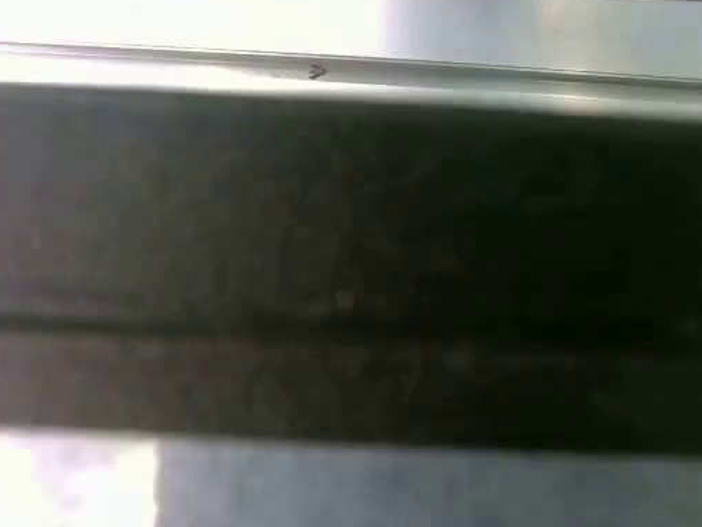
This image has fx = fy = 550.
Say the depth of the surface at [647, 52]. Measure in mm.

199

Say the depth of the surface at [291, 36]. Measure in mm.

198

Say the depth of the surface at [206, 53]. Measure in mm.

198

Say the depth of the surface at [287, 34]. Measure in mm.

198

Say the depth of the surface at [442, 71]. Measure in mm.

200

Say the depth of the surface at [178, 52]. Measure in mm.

198

